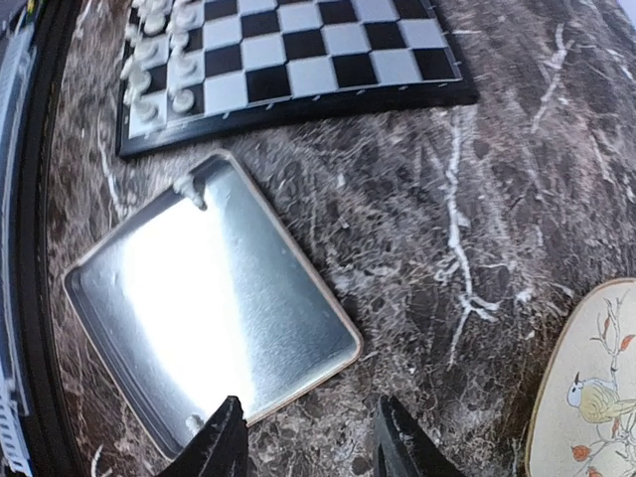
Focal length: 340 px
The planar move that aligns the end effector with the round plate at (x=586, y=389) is 22 centimetres to the right and 10 centimetres down.
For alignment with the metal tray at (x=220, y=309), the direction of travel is left.
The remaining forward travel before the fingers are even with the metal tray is 12 centimetres.
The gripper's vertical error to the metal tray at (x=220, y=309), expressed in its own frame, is 5 centimetres down.
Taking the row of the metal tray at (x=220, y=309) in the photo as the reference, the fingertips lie below it.
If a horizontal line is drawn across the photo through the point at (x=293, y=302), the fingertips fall below it.
